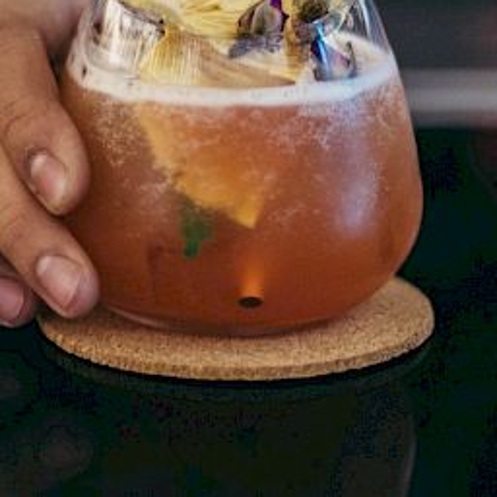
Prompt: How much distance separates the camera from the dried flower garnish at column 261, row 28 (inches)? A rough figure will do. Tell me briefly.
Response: Looks like 26 inches.

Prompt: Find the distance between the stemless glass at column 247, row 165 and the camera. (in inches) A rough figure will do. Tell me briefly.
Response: 26 inches or so.

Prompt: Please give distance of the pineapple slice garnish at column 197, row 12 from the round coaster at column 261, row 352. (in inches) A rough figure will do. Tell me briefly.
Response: Somewhere around 4 inches.

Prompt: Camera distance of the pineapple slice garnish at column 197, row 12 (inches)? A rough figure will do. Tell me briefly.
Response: I'd estimate 26 inches.

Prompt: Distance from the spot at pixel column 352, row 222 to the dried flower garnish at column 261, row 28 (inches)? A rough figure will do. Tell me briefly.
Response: ~2 inches

